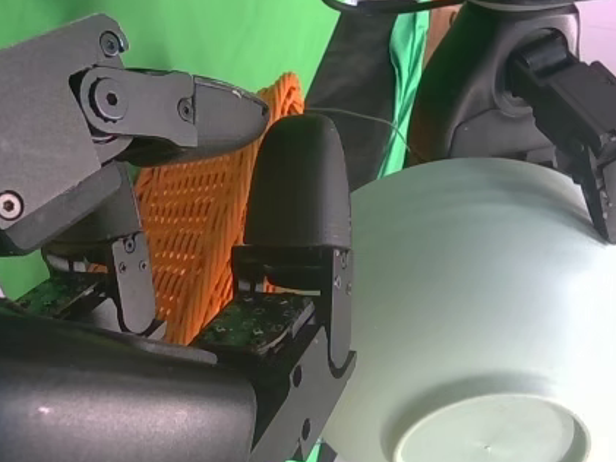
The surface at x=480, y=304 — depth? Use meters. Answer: 0.263
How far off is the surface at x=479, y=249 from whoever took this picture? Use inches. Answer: 10.6
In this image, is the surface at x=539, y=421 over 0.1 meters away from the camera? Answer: Yes.
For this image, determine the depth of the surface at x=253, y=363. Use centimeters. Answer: 14.3
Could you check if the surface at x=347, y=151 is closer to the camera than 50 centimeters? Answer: No.
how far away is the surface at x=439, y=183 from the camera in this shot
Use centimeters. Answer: 29.2
